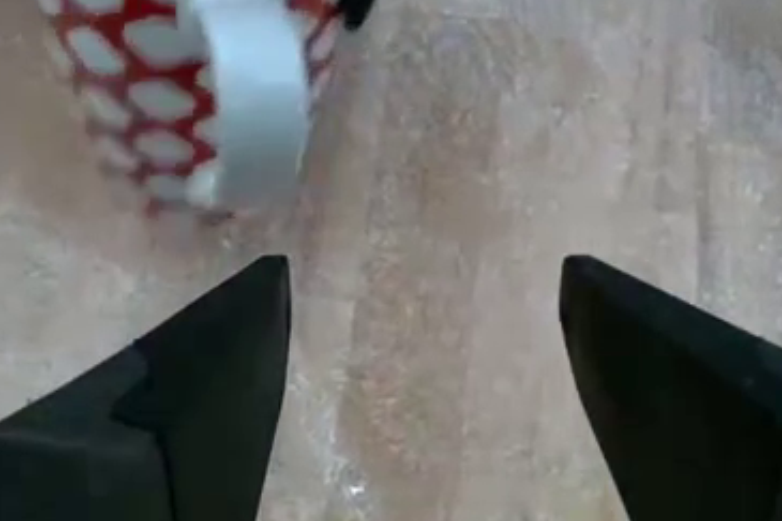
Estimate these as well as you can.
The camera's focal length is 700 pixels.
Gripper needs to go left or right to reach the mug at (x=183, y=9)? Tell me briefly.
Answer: For the mug at (x=183, y=9), it's left.
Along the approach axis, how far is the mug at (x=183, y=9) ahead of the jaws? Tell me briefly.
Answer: Roughly 4.3 cm ahead of the tips.
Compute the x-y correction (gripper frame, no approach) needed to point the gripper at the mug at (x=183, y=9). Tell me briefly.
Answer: Move 4.7 cm left and 3.7 cm up.
